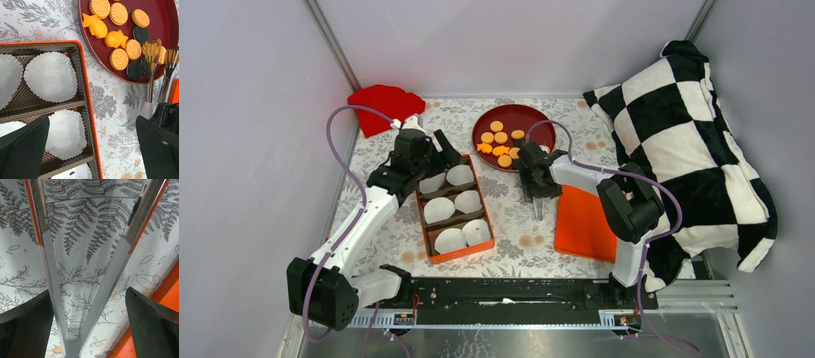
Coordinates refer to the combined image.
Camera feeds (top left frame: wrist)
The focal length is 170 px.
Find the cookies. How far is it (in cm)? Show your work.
Location: (119, 59)
Endpoints: (113, 50), (123, 69)
Size in pixels = sqrt((123 - 113)**2 + (69 - 50)**2) = 21 px
Physical size ~ 4.9 cm
Distance = focal length * physical size / size in pixels = 170 * 4.9 / 21 = 39.7 cm
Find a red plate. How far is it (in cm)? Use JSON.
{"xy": [161, 23], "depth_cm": 46.5}
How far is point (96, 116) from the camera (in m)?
0.37
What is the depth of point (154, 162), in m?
0.10
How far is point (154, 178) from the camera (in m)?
0.10
